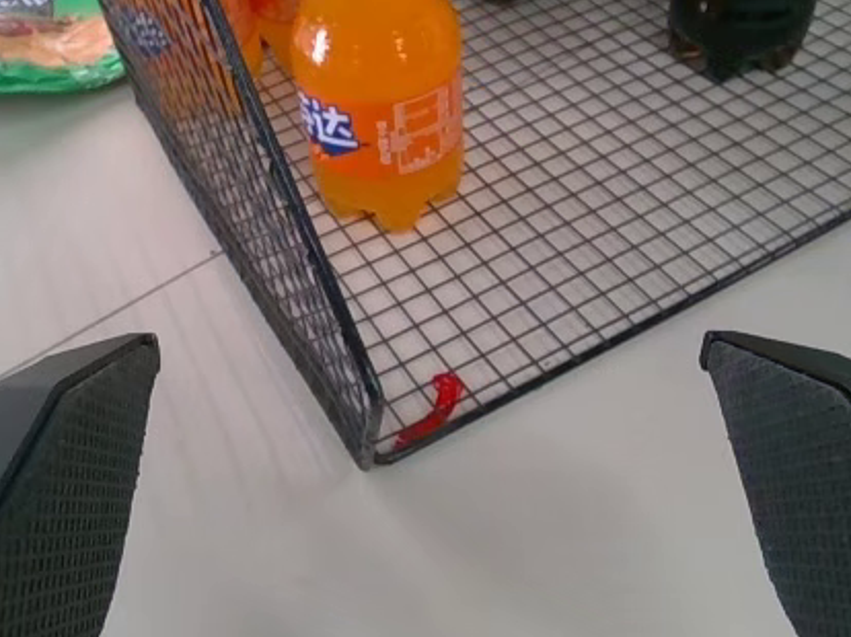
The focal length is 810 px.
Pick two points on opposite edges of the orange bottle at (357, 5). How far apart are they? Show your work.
True span: about 5.0 cm
Edge pixels: (301, 9), (449, 0)
Span in the image = sqrt((449 - 301)^2 + (9 - 0)^2) = 148 px
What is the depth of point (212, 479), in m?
0.260
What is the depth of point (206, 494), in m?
0.256
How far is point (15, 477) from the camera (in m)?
0.068
